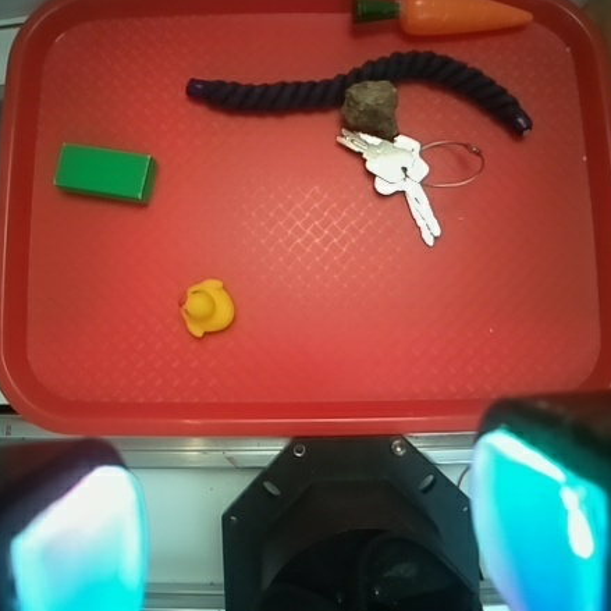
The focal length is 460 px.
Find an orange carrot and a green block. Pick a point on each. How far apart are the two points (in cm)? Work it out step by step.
Orange carrot: pixel (453, 11), depth ≈ 29.2 cm
Green block: pixel (106, 174), depth ≈ 27.7 cm
Offset in the image plane ≈ 24.7 cm
Depth offset = 29.2 - 27.7 = 1.5 cm
Straight-line distance = sqrt(offset in the image plane^2 + depth offset^2) = sqrt(24.7^2 + 1.5^2) = 24.7 cm
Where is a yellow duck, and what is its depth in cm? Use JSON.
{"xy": [206, 309], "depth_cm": 26.5}
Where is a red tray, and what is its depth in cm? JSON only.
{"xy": [305, 368], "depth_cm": 28.6}
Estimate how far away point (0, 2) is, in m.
0.290
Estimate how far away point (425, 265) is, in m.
0.293
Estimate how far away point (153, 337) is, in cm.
28.5
